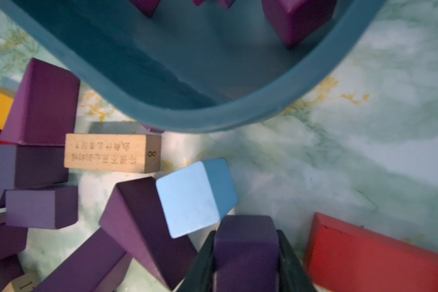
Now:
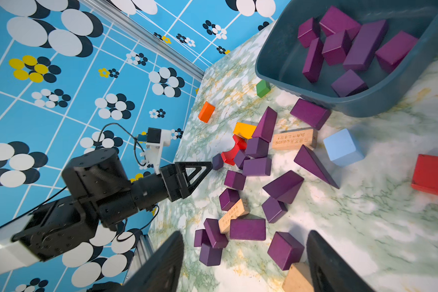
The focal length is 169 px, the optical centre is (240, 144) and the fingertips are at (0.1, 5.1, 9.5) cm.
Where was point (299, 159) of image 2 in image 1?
[110, 225]
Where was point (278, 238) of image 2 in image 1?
out of view
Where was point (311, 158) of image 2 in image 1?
[137, 226]
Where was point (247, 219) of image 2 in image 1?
out of view
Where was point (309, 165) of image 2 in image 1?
[131, 245]
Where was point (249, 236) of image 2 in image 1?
out of view
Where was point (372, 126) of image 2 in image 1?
[251, 140]
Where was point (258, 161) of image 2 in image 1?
[37, 199]
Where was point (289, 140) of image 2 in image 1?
[100, 154]
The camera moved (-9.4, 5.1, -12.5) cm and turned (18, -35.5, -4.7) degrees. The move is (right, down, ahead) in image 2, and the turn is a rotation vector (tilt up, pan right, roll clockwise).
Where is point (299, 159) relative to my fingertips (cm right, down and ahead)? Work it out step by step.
Match in image 1: (110, 225)
Lens distortion: small
Corrected for the turn = (110, 225) rotated by (-18, 35.5, 4.7) degrees = (217, 265)
Disparity in y = 265 - 159 = 106 px
Pixels from centre = 265 - 144 = 121 px
Depth = (focal length * move down - pixels from centre * move ahead) / disparity = (169 * 5.1 - 121 * (-12.5)) / 106 = (861.9 - (-1512.5)) / 106 = 2374.4 / 106 = 22.4 cm
Right of the camera = (x - centre x) * depth / focal length = (299 - 240) * 22.4 / 169 = 7.8 cm
Down from the camera = (y - centre y) * depth / focal length = (159 - 144) * 22.4 / 169 = 2.0 cm
From the fingertips = (right, down, depth) - fingertips = (7.8, 2.0, 22.4) - (0.1, 5.1, 9.5) = (7.7, -3.1, 12.9) cm
Between the fingers? no
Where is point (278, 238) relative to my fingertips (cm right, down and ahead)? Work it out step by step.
Match in image 1: out of view, so can't triangulate
Estimated depth ≈ 21.3 cm
Right of the camera ≈ 4.9 cm
Down from the camera ≈ 11.1 cm
From the fingertips = (right, down, depth) - fingertips = (4.9, 11.1, 21.3) - (0.1, 5.1, 9.5) = (4.8, 6.0, 11.8) cm
Between the fingers? no
